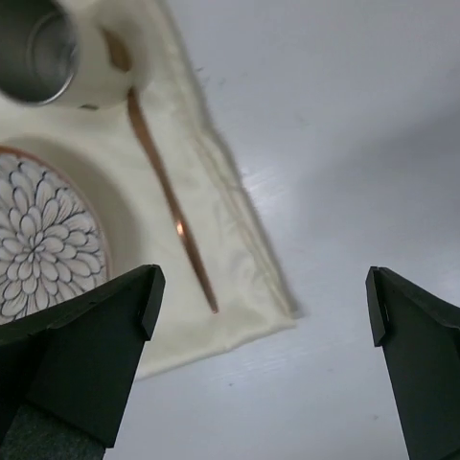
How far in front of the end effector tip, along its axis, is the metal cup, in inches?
7.4

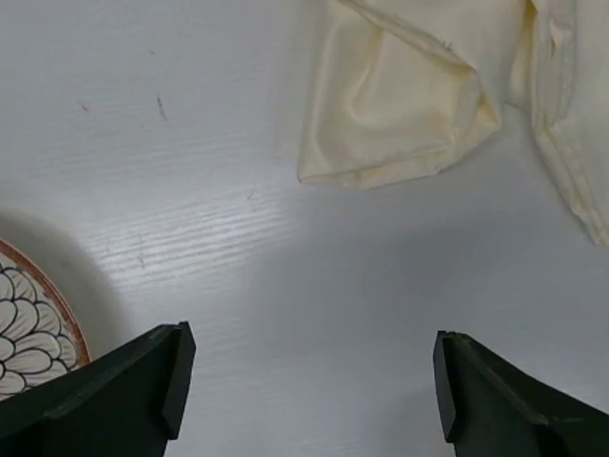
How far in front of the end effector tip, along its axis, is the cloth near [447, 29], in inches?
8.7

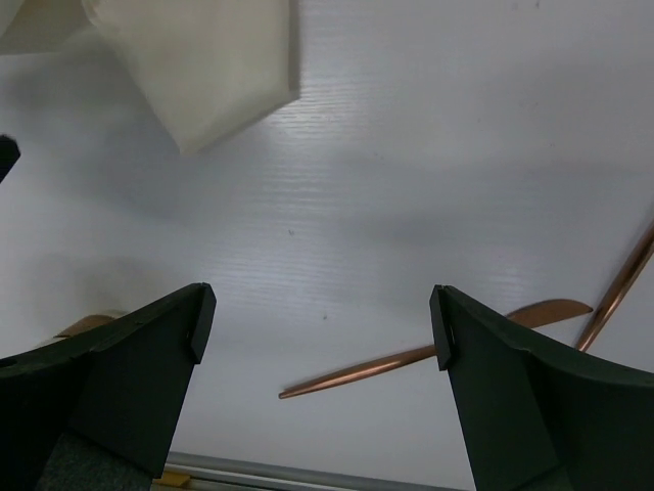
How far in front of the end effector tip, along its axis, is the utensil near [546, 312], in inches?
1.7

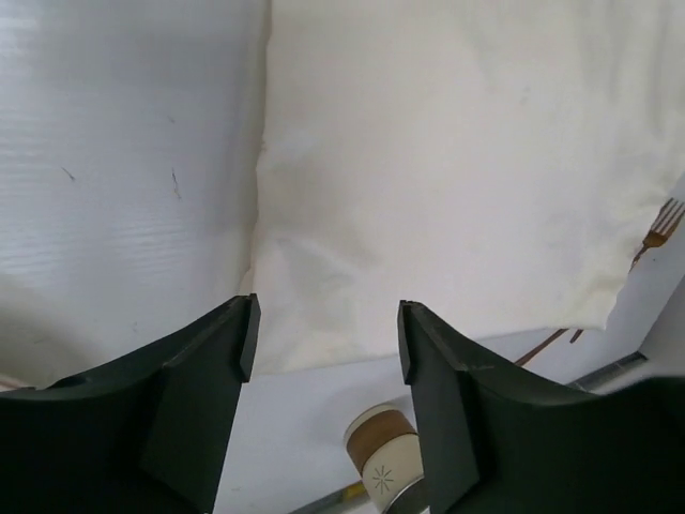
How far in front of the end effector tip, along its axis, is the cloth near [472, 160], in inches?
6.2

